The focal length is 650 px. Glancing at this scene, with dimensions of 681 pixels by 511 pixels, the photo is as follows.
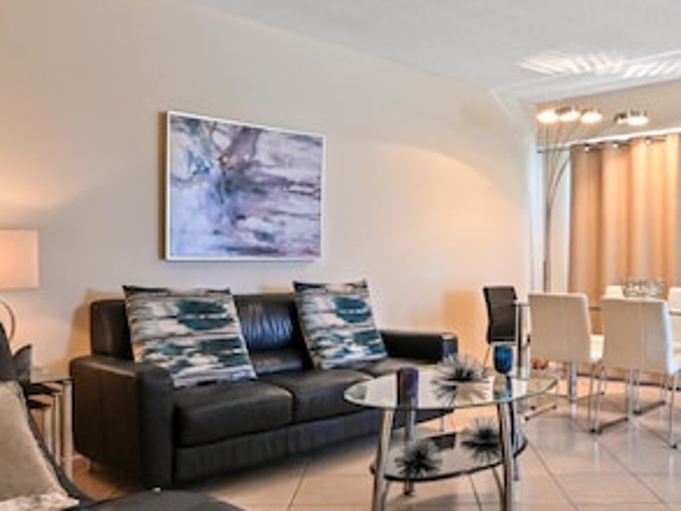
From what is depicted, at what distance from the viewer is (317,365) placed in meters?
3.91

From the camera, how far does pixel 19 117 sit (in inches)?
133

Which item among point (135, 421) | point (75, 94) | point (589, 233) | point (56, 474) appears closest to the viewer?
point (56, 474)

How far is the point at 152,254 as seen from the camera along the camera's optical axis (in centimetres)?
382

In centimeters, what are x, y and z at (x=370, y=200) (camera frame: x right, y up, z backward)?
(25, 41, -482)

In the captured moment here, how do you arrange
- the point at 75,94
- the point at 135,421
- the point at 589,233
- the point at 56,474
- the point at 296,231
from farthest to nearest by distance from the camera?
the point at 589,233 > the point at 296,231 > the point at 75,94 > the point at 135,421 > the point at 56,474

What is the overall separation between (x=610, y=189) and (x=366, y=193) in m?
2.30

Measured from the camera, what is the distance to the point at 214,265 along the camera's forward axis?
407cm

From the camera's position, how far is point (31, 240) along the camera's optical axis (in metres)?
2.99

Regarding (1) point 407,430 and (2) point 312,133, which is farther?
(2) point 312,133

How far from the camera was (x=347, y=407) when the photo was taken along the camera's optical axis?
3.50 meters

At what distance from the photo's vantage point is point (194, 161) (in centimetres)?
393

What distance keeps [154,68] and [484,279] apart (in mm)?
3212

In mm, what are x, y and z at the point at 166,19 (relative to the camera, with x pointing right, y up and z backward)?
(-967, 1349, -3862)

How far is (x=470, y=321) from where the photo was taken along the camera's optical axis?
5506 mm

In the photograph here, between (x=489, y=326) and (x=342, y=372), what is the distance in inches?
73.9

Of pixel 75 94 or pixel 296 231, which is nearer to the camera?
pixel 75 94

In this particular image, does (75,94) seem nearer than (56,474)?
No

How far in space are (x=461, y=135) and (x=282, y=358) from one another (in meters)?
2.65

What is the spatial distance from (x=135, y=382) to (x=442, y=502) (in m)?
1.46

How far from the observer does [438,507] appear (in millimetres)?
2843

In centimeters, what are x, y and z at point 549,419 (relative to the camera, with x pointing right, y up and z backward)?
(145, -113, -430)

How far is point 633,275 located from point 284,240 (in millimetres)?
3061
